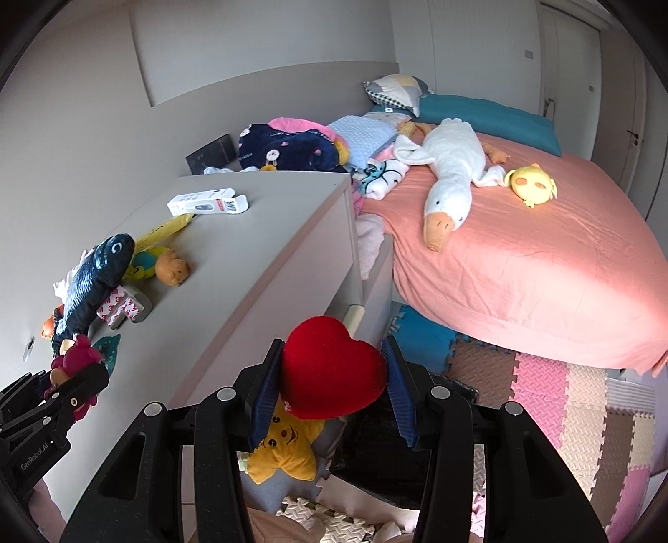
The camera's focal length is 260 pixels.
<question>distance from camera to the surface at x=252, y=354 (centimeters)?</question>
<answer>Approximately 25 cm</answer>
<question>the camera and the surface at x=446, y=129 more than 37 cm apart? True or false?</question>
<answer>True</answer>
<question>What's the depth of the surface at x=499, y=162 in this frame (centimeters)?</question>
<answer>Approximately 93 cm</answer>
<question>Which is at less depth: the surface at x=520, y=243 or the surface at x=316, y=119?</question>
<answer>The surface at x=520, y=243</answer>
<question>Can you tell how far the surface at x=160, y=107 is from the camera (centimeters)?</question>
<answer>Approximately 42 cm</answer>
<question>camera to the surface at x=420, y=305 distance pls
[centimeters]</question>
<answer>Approximately 87 cm</answer>
